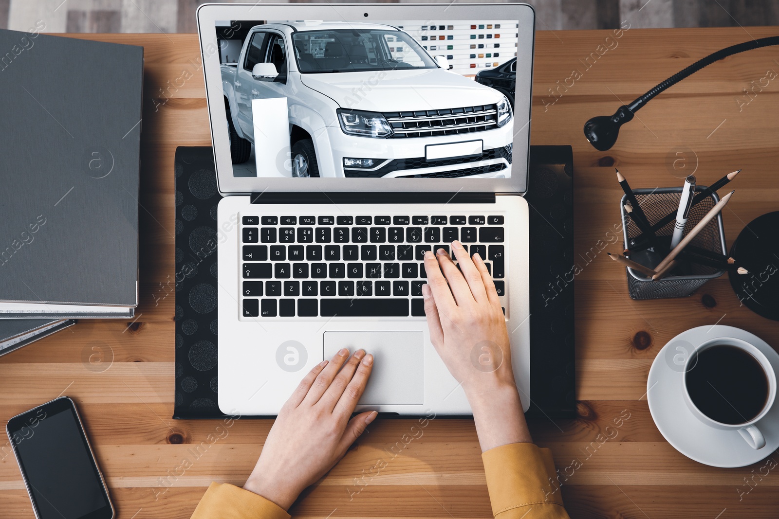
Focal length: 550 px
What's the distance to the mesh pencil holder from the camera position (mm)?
It's 539 mm away.

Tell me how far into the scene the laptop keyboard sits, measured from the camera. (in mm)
About 576 mm from the camera.

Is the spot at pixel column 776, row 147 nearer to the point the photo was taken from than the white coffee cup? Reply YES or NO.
NO

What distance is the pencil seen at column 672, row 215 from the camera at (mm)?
Approximately 526 mm.

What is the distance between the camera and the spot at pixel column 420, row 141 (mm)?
It's about 558 mm away.

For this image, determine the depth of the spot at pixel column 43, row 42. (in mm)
Around 572 mm.

